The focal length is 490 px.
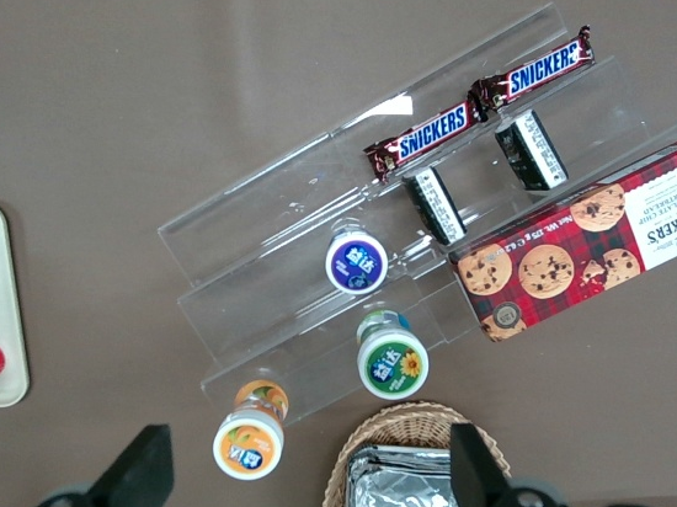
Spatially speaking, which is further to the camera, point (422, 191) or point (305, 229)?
point (305, 229)

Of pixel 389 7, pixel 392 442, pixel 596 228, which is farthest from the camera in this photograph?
pixel 392 442

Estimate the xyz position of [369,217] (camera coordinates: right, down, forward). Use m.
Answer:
(0.036, -0.042, 0.564)

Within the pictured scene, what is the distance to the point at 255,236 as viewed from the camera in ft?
1.842

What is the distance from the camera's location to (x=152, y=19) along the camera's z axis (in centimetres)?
53.3

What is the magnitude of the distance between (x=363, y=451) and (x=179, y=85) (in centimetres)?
45.9

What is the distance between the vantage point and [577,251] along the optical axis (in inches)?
15.78

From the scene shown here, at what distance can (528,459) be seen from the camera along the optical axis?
0.613 m

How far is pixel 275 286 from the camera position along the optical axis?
22.42 inches

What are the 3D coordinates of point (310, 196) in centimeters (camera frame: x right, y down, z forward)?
(-3.1, -6.5, 55.5)

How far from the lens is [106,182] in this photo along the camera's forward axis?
1.827 feet

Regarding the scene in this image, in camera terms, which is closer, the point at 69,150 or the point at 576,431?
the point at 69,150

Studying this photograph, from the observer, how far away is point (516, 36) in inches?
20.90

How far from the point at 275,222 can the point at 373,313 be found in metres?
0.165

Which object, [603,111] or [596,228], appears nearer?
[596,228]

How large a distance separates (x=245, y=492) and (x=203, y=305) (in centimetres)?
24.8

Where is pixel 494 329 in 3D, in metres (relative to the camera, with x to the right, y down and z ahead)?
(0.136, 0.066, 0.422)

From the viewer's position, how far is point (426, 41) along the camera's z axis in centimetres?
53.4

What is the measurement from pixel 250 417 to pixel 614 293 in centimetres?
44.7

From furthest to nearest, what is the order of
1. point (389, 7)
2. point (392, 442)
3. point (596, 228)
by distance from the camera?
point (392, 442) > point (389, 7) > point (596, 228)

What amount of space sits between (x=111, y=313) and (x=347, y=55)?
0.401 metres

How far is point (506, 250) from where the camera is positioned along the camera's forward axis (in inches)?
16.03

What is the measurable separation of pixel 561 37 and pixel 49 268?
2.056 ft
